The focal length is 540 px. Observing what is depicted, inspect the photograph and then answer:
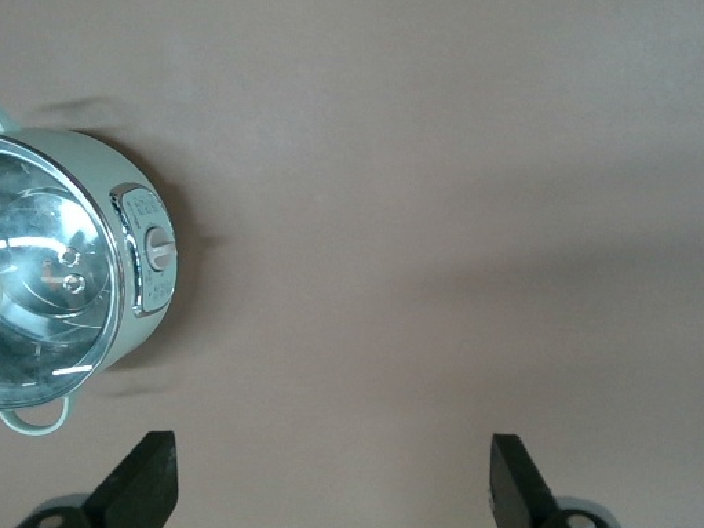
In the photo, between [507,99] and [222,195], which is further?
[222,195]

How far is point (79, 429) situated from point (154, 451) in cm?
58.0

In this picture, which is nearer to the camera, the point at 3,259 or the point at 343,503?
the point at 3,259

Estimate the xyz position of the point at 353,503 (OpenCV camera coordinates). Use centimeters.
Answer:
(0.2, 28.2, 62.8)

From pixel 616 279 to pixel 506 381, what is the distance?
16.0 cm

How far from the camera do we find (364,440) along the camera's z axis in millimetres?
610

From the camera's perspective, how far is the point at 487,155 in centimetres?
53.6

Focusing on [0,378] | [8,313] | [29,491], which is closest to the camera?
[0,378]

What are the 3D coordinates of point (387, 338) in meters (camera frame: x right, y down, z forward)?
(0.039, 0.081, 0.583)

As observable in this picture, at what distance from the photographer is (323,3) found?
517 millimetres

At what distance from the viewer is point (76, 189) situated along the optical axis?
1.425ft

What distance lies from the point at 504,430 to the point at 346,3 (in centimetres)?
48.2

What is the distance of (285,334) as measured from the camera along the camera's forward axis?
59.0 cm

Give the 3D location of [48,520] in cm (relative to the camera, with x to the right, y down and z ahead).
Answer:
(-6.0, 5.1, 10.7)

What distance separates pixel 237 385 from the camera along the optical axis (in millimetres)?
607

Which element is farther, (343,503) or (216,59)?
(343,503)

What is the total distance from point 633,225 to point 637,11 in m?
0.207

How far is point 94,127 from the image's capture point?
558mm

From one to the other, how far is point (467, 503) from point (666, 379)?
0.862 ft

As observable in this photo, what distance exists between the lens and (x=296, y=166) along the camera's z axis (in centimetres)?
55.2

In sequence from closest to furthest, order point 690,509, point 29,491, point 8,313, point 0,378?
point 0,378 → point 8,313 → point 690,509 → point 29,491

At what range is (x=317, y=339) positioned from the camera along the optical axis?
589mm

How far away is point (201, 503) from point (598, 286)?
52.0 centimetres
